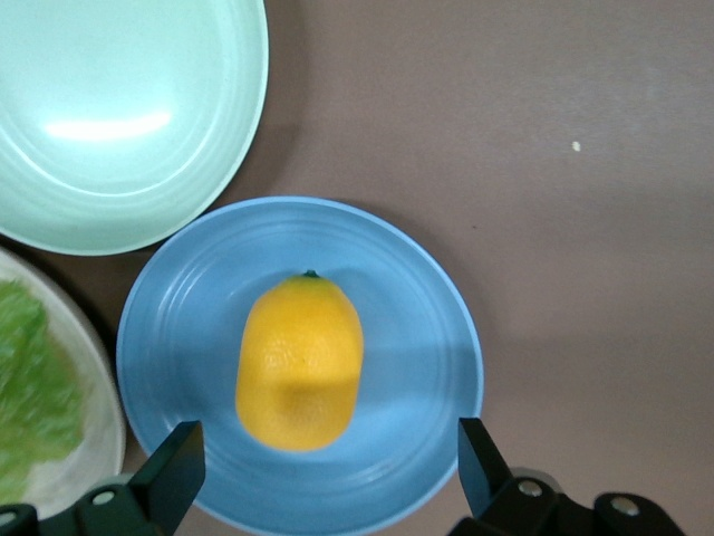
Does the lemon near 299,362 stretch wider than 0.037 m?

Yep

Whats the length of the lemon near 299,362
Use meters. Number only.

0.082

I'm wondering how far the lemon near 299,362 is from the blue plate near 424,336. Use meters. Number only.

0.078

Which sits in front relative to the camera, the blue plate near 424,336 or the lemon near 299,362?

lemon

